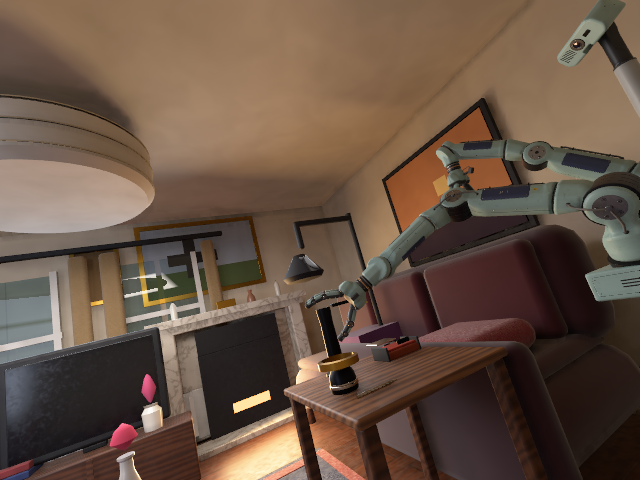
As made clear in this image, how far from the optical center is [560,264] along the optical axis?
1.597 m

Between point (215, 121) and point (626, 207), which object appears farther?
point (215, 121)

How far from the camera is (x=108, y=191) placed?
6.535 ft

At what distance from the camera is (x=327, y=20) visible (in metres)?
1.770

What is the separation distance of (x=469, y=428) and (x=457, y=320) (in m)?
0.945

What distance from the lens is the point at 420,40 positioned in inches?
82.85

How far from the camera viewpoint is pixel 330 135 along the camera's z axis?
2984mm

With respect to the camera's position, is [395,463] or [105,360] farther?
[105,360]

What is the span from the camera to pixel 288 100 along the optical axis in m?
2.341

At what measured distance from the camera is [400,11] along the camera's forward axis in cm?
184.0

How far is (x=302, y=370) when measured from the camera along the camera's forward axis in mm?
3145

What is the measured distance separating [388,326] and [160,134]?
2.422 metres

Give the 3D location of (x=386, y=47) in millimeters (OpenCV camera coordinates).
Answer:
(462, -1336, 2085)

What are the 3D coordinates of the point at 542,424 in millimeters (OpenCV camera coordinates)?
(741, 615, 1001)

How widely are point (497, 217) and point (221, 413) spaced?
3348mm

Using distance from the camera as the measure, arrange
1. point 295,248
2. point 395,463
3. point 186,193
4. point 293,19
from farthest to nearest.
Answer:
point 295,248, point 186,193, point 395,463, point 293,19

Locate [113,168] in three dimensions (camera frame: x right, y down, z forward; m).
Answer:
(-1.241, -0.430, 1.805)

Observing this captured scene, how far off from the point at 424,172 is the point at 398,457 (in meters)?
2.374

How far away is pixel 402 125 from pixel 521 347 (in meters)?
2.633

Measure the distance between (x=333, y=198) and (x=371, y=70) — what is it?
2.461m

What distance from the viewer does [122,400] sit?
99.66 inches

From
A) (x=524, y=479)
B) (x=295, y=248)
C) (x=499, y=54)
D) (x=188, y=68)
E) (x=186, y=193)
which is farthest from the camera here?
(x=295, y=248)

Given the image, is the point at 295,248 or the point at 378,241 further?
the point at 295,248
